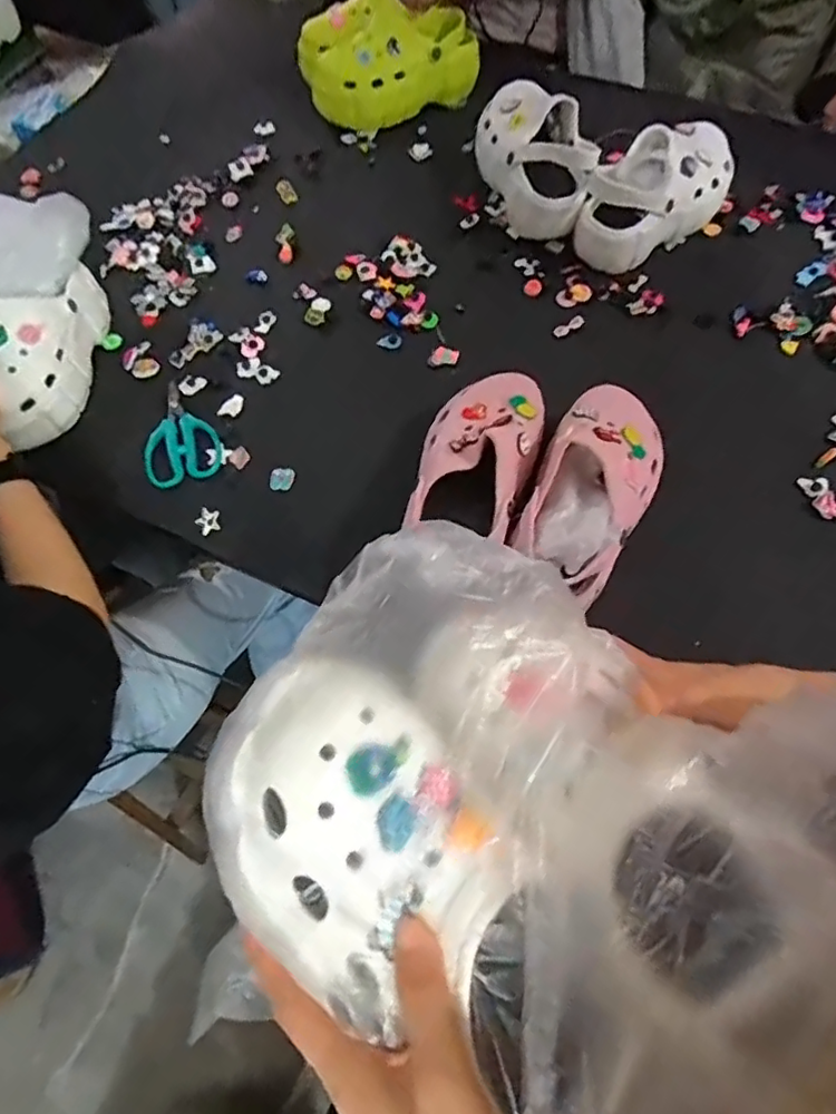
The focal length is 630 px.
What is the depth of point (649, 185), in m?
0.765
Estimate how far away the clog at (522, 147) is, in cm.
84.3
